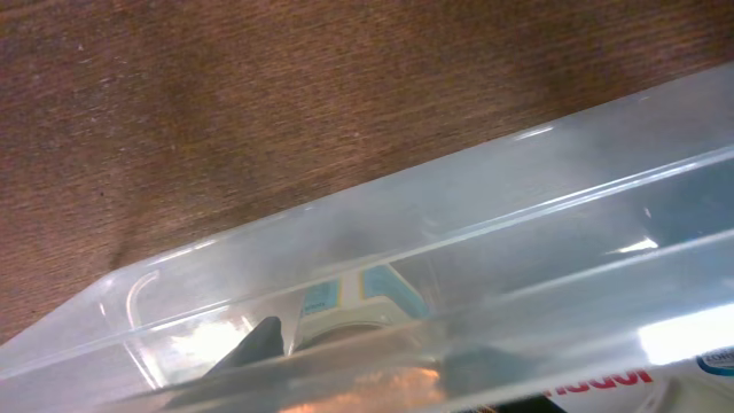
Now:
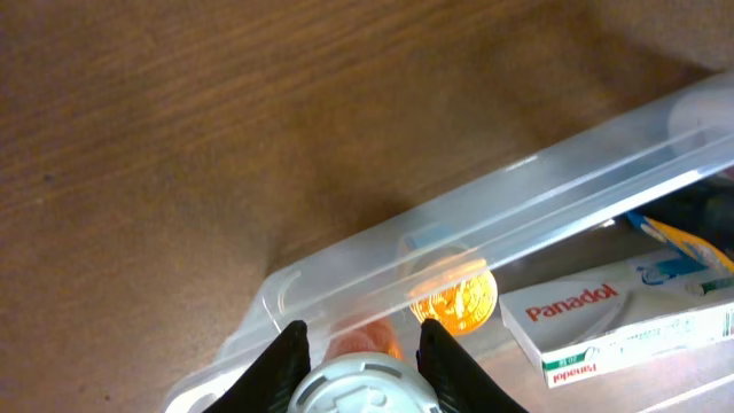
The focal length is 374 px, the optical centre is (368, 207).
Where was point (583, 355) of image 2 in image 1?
out of view
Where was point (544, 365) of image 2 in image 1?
out of view
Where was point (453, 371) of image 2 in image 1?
on the gripper
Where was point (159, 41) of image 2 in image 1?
out of view
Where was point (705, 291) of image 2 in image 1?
out of view
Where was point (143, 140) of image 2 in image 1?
out of view
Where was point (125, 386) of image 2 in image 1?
out of view
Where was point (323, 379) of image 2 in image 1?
moved
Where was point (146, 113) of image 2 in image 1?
out of view
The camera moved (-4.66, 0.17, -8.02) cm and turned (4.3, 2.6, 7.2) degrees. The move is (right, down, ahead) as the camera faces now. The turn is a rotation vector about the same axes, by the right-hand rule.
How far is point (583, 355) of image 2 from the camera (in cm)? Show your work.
Match in image 1: out of view, so can't triangulate
Depth by eye ≈ 17.3 cm
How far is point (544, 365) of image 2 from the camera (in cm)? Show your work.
Match in image 1: out of view, so can't triangulate
Depth by eye ≈ 17.4 cm
